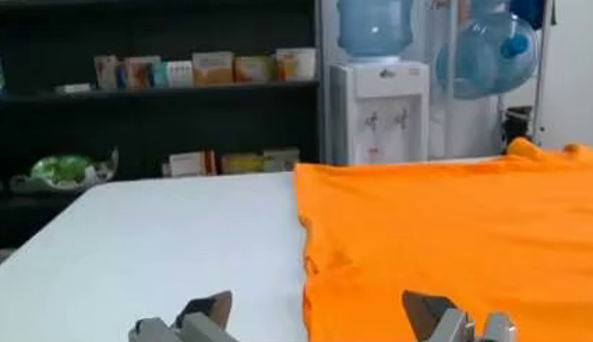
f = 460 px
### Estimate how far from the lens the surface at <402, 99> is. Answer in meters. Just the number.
1.59

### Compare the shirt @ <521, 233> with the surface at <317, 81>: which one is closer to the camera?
shirt @ <521, 233>

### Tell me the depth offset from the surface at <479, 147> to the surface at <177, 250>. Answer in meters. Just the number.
-1.63

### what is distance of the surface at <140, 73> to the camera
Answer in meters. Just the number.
1.79

